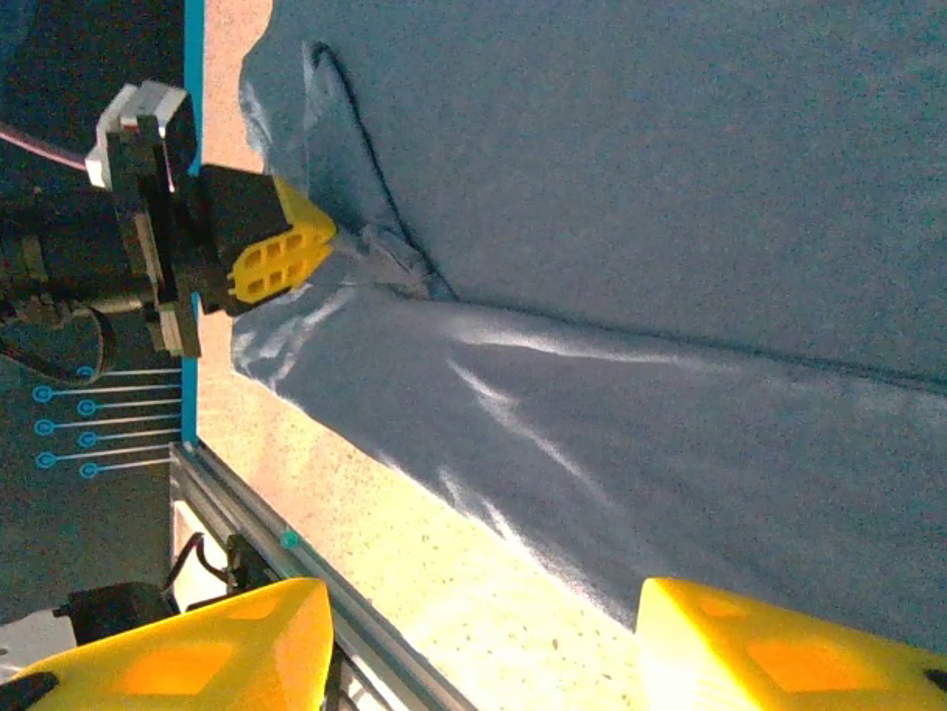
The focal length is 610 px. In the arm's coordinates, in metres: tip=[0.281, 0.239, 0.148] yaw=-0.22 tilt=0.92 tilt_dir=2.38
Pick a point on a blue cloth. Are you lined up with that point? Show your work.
Blue cloth: at (644, 205)
Where the gripper would land if lowered vertically: (821, 480)
Error right in the picture ≈ -0.061 m
Error up in the picture ≈ 0.093 m
Picture right, in the arm's axes = (cos(yaw), sin(yaw)) = (cos(-0.22), sin(-0.22)) = (0.976, -0.218)
Picture up, in the arm's axes = (-sin(yaw), cos(yaw)) = (0.218, 0.976)
Move = error right × picture right + error up × picture up = -0.061 × (0.976, -0.218) + 0.093 × (0.218, 0.976) = (-0.039, 0.104) m
Target = tip + move = (0.281, 0.239) + (-0.039, 0.104) = (0.242, 0.343) m
Length of the move = √((-0.039)² + 0.104²) = 0.111 m
Lined up (within 0.02 m)? 0.111 ≥ 0.02, so no
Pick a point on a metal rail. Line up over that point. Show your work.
Metal rail: at (302, 563)
Where the gripper would land if lowered vertically: (821, 480)
Error right in the picture ≈ -0.369 m
Error up in the picture ≈ -0.119 m
Picture right, in the arm's axes = (cos(yaw), sin(yaw)) = (cos(-0.22), sin(-0.22)) = (0.976, -0.218)
Picture up, in the arm's axes = (-sin(yaw), cos(yaw)) = (0.218, 0.976)
Move = error right × picture right + error up × picture up = -0.369 × (0.976, -0.218) + (-0.119) × (0.218, 0.976) = (-0.386, -0.036) m
Target = tip + move = (0.281, 0.239) + (-0.386, -0.036) = (-0.105, 0.203) m
Length of the move = √((-0.386)² + (-0.036)²) = 0.388 m
Lined up to begin with (within 0.02 m)? 0.388 ≥ 0.02, so no
